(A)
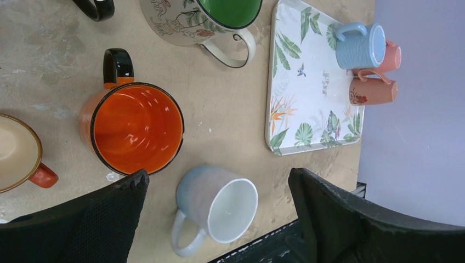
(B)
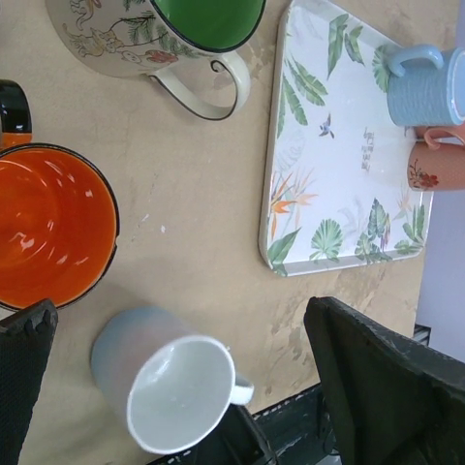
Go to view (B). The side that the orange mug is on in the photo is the left.
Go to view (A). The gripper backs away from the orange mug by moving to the right.
